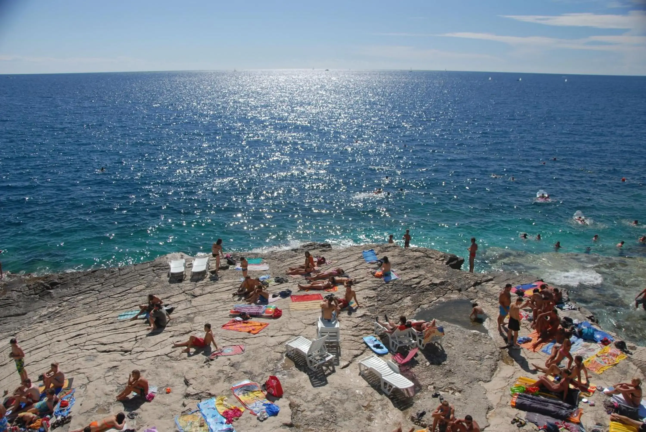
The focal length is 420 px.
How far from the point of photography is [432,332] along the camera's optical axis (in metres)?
13.8

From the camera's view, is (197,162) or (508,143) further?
(508,143)

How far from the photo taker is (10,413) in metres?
11.5

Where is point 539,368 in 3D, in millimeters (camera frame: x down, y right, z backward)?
(4695, 6652, -12875)

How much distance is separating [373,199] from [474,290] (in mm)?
21389

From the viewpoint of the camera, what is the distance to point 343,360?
13.4m

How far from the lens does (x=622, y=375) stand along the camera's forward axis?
13.1 m

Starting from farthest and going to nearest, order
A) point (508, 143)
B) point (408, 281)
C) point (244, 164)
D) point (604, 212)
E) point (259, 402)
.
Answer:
point (508, 143) > point (244, 164) > point (604, 212) > point (408, 281) > point (259, 402)

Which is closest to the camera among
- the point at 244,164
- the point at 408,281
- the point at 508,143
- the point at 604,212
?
the point at 408,281

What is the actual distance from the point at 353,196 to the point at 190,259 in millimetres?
20647

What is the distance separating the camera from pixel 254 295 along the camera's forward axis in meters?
17.6

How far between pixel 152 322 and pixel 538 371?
13.4m

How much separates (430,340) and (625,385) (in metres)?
5.29

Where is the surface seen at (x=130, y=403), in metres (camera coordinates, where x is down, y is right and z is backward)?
(5.21, -5.35, -11.64)

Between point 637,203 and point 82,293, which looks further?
point 637,203

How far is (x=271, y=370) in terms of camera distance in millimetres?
12867

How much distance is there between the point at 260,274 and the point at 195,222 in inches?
574

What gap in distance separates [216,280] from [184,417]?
9.76 metres

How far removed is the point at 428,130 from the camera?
255 ft

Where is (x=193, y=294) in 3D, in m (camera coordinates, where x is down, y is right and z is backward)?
(3.57, -5.90, -19.09)

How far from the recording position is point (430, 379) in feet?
41.5

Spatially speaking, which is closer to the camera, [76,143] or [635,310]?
[635,310]

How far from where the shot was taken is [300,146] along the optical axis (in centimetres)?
6438
